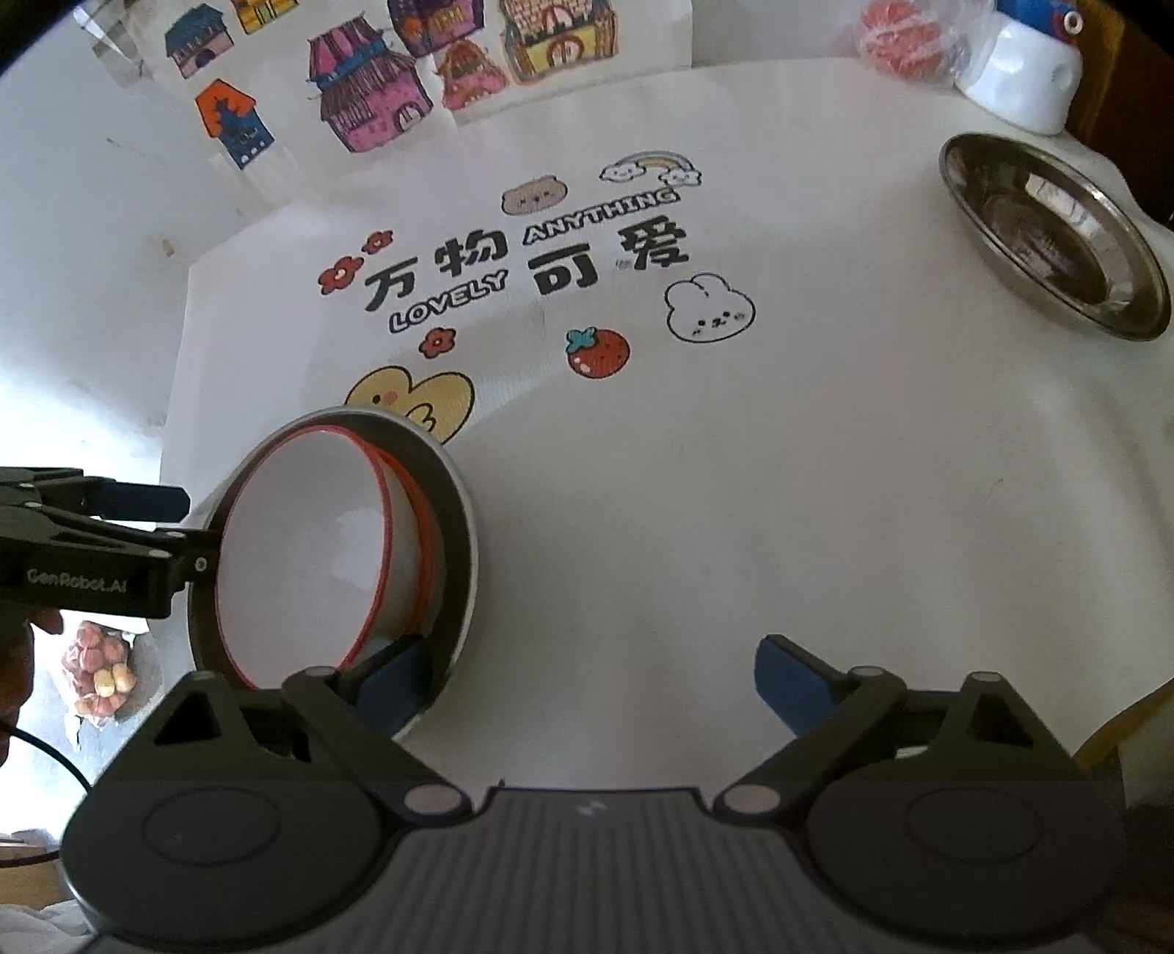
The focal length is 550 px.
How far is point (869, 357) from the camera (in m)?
0.21
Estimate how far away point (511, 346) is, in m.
0.24
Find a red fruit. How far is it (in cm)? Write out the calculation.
Position in the image: (596, 352)
Endpoints: (566, 353), (629, 353)
Size in pixels = 629 − 566 = 63 px
Real size ≈ 2.8 cm
Depth = focal length × real size ÷ size in pixels = 550 × 2.8 ÷ 63 = 24.4 cm
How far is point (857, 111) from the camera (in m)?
0.27
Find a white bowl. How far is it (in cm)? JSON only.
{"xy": [320, 544], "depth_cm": 15.1}
